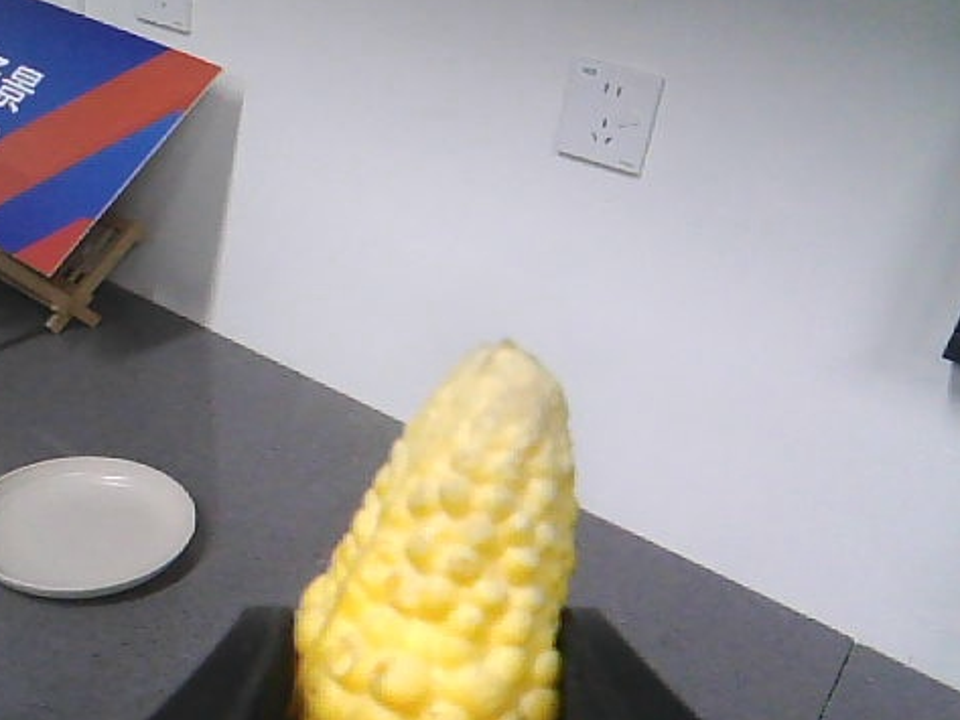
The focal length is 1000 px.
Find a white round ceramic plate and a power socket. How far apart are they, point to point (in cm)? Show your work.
White round ceramic plate: pixel (76, 524), depth ≈ 93.3 cm
Power socket: pixel (609, 108), depth ≈ 92.4 cm
Offset across the image ≈ 62.4 cm
Depth offset = 93.3 − 92.4 = 0.9 cm
Distance = √(offset across the image² + depth offset²) = √(62.4² + 0.9²) = 62.4 cm
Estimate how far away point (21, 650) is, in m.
0.801
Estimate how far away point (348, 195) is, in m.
1.126
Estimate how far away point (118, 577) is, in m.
0.870
